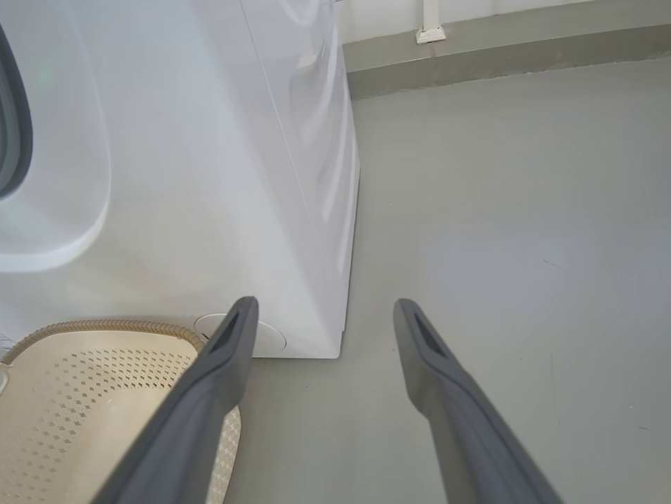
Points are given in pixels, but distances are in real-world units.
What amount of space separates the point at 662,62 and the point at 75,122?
1065 mm

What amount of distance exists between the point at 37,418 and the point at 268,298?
350 millimetres

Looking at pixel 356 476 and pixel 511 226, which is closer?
pixel 356 476

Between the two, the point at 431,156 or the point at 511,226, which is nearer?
the point at 511,226

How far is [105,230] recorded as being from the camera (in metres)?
0.27

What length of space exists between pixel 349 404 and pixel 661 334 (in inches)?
13.90

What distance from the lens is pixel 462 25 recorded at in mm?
901

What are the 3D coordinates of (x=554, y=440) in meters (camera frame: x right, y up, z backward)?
(0.214, -0.184, -0.338)

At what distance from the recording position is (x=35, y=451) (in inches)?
15.01

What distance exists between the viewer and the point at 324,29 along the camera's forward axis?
0.40 meters

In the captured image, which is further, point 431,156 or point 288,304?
point 431,156

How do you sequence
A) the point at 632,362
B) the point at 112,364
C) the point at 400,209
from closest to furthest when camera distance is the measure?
the point at 632,362 → the point at 112,364 → the point at 400,209

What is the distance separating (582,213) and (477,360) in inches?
11.29

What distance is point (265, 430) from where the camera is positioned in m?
0.40

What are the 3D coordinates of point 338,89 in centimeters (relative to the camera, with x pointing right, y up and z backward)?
(0.5, 22.3, -46.7)

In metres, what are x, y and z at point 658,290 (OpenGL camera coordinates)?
(0.384, -0.046, -0.413)

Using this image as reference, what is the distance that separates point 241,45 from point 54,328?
400mm

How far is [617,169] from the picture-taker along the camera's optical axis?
0.55 meters

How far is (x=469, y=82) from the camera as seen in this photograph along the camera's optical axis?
829 mm

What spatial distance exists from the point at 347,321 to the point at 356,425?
132 mm

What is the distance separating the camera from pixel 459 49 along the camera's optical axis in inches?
31.64

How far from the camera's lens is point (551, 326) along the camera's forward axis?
413 mm

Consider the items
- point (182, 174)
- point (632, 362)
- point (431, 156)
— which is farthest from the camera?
point (431, 156)
